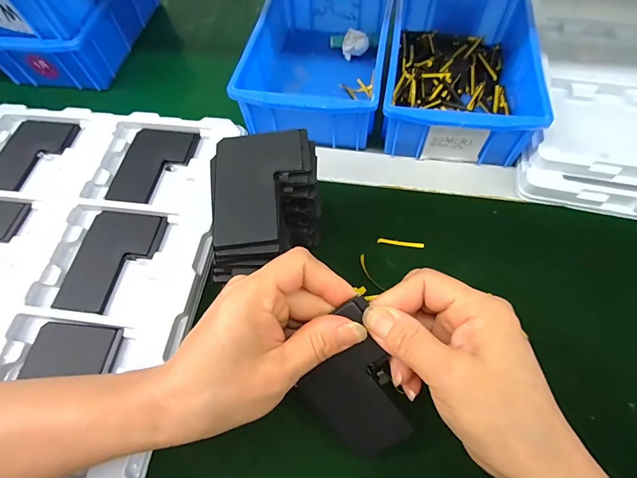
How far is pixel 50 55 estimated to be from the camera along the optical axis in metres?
0.383

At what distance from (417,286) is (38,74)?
488 mm

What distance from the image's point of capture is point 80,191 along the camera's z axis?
1.095ft

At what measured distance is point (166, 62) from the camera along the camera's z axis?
48.4cm

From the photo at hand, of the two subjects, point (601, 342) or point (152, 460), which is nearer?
point (152, 460)

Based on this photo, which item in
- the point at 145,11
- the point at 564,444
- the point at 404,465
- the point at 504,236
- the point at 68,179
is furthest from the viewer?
the point at 145,11

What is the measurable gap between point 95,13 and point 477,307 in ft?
1.537

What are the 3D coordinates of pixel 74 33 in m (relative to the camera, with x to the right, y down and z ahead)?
(-0.247, -0.208, 0.367)

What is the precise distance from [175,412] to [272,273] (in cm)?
8.3

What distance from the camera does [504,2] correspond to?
39.1cm

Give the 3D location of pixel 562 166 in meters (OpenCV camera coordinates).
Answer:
(0.209, -0.062, 0.311)

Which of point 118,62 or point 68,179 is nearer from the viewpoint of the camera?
point 68,179

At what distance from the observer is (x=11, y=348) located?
269 mm

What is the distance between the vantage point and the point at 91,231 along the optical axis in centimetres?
32.1

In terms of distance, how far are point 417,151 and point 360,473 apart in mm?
269

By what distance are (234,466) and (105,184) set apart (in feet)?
0.885

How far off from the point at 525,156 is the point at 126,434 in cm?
36.5

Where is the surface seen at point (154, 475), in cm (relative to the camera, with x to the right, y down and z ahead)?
(-10.7, 15.5, 23.8)

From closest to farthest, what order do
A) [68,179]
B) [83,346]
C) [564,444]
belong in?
[564,444]
[83,346]
[68,179]

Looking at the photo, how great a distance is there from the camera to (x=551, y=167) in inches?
12.34

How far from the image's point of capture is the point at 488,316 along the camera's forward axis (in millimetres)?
178

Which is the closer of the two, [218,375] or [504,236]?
[218,375]

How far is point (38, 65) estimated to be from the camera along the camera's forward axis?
0.404 metres
